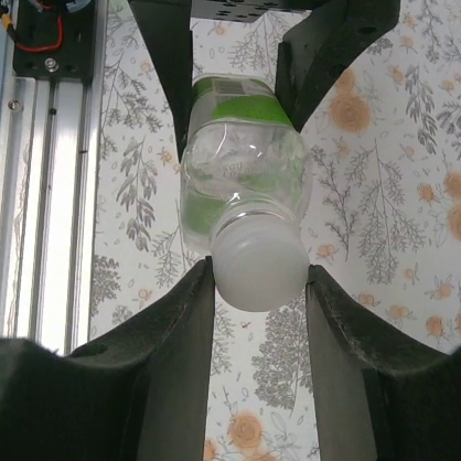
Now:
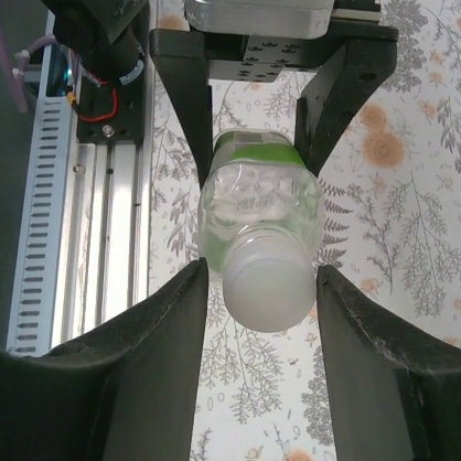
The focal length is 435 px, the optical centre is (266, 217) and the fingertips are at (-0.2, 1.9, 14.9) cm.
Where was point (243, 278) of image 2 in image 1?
[237, 261]
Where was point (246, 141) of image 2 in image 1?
[227, 92]
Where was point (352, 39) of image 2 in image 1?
out of view
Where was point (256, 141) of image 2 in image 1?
[238, 92]
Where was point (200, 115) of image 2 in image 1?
[178, 64]
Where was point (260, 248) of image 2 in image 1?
[256, 229]
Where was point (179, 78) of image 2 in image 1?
[157, 24]
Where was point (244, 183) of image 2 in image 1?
[230, 146]
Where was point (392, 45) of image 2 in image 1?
out of view
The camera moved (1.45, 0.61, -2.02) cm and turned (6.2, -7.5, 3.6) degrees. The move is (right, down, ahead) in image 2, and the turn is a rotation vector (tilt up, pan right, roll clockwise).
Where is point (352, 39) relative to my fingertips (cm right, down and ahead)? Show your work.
Same point in image 1: out of view, so can't triangulate
Depth by eye ≈ 17.2 cm
Right of the camera = (x − centre x) × depth / focal length = (352 − 266) × 17.2 / 435 = 3.4 cm
Down from the camera = (y − centre y) × depth / focal length = (39 − 217) × 17.2 / 435 = -7.0 cm
Offset = (right, down, depth) − fingertips = (3.4, -7.0, 17.2) − (-0.2, 1.9, 14.9) = (3.6, -8.9, 2.3) cm
Between the fingers? no
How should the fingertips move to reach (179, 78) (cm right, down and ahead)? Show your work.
Same point in image 1: (157, 24)
Lens distortion: small
With the camera's turn undone = (157, 24) rotated by (-6.2, 7.5, -3.6) degrees = (209, 87)
Shift in x = 209 − 179 = 30 px
Pixels from centre = 209 − 266 = -57 px
Depth = (focal length × move right − pixels from centre × move ahead) / shift = (435 × 1.45 − (-57) × (-2.02)) / 30 = (630.75 − 115.14) / 30 = 515.61 / 30 = 17.2 cm
Right of the camera = (x − centre x) × depth / focal length = (179 − 266) × 17.2 / 435 = -3.4 cm
Down from the camera = (y − centre y) × depth / focal length = (78 − 217) × 17.2 / 435 = -5.5 cm
Offset = (right, down, depth) − fingertips = (-3.4, -5.5, 17.2) − (-0.2, 1.9, 14.9) = (-3.2, -7.4, 2.3) cm
Between the fingers? no
